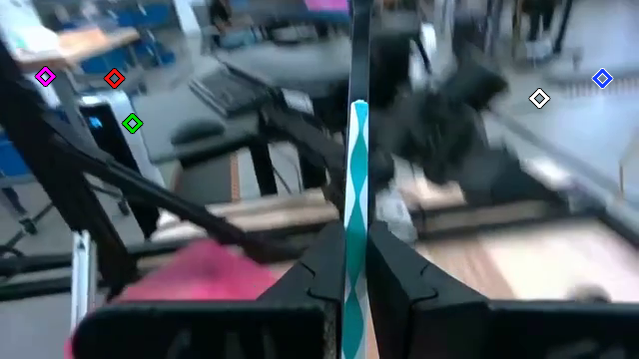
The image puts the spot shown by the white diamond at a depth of 10.1 feet.
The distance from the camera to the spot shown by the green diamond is 3.4 feet.
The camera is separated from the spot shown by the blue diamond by 10.4 feet.
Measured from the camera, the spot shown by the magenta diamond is 5.0 feet away.
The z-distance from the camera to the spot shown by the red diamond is 11.2 feet.
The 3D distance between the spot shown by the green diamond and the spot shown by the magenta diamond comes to 3.0 feet.
